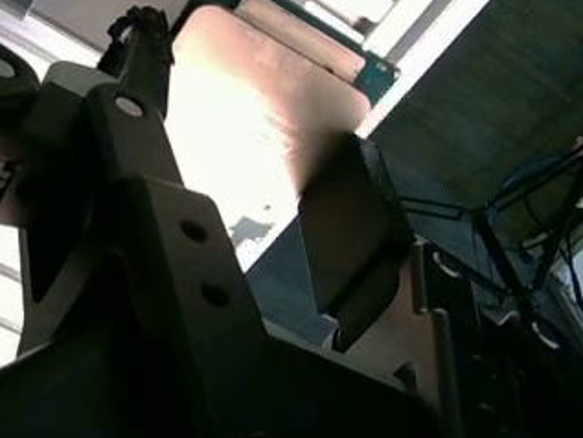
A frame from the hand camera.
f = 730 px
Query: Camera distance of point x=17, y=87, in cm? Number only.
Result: 10.1
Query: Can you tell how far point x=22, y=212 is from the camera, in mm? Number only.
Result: 107
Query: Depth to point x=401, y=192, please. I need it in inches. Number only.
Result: 56.6
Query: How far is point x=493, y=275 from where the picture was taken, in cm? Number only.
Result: 135.0
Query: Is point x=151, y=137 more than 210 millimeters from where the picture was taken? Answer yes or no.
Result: no
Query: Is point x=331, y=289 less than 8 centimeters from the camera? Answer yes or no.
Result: no
